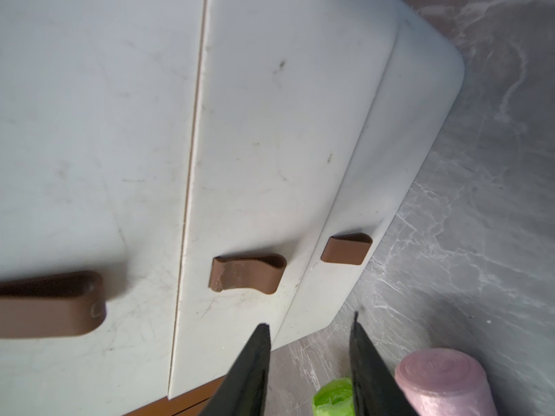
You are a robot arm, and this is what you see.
**Keeping the brown handle at (54, 305) visible while masking the pink roll at (441, 377), from which side of the image should a card slide in: left or right?**
right

**If the brown handle at (54, 305) is ranked as more distant from the camera than the pink roll at (441, 377), is that ranking wrong or correct?**
wrong

**With one ping from a sonar on the camera, would it pick up the echo off the brown handle at (54, 305) after the one off the pink roll at (441, 377)?**
no

